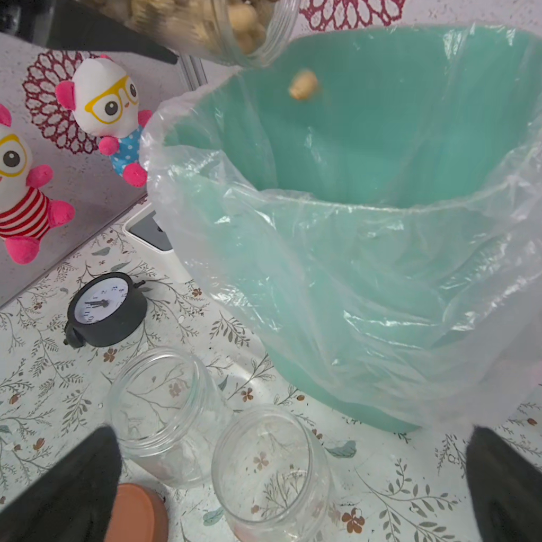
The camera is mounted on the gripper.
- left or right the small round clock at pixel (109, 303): Left.
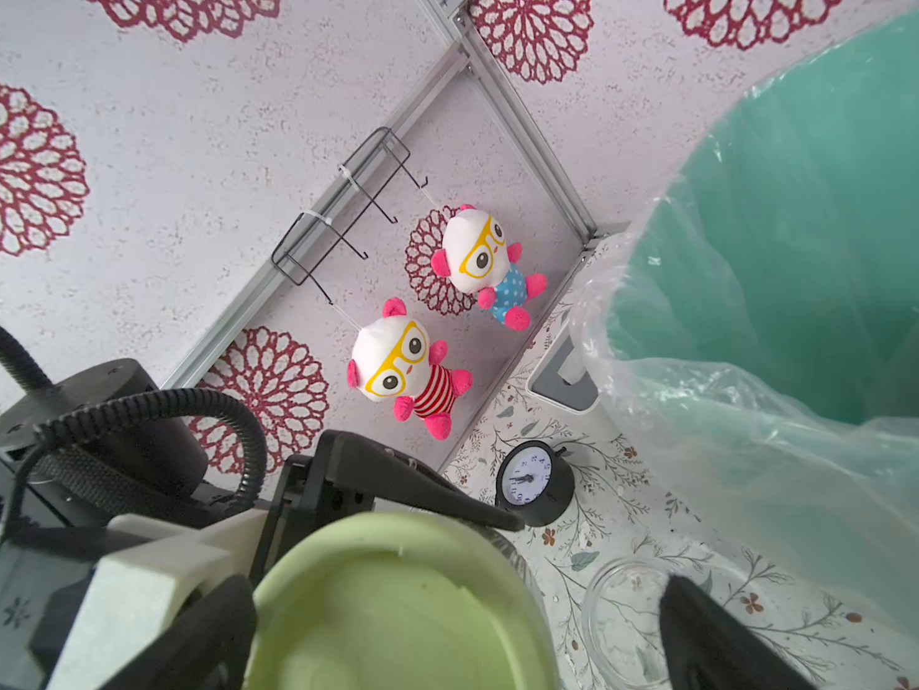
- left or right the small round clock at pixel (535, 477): Right.
